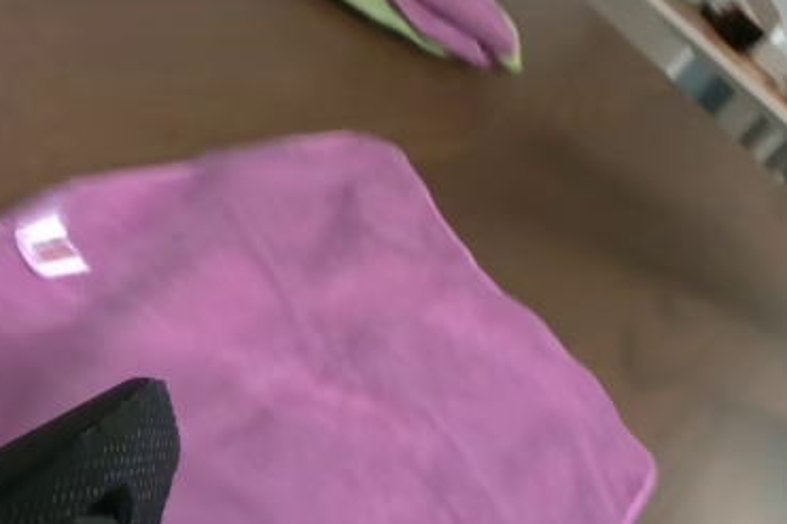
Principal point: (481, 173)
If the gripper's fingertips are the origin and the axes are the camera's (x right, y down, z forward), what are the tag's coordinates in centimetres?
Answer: (-18.1, 0.3, 19.6)
